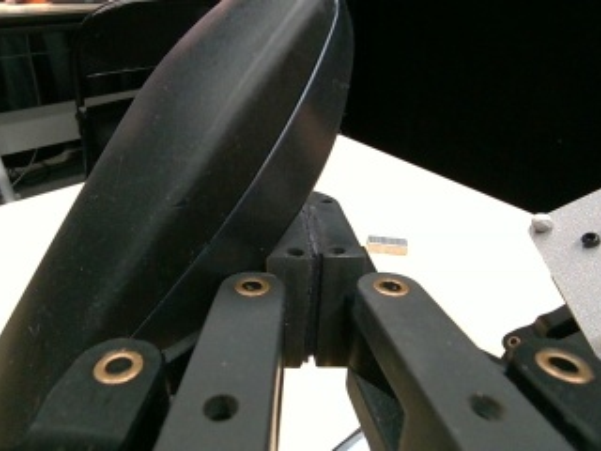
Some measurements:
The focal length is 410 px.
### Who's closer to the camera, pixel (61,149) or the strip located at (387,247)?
The strip located at (387,247) is in front.

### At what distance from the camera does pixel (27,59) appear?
Pixel (27,59) sits about 155.2 cm away.

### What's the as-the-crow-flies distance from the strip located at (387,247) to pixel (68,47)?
181.2 cm or so.

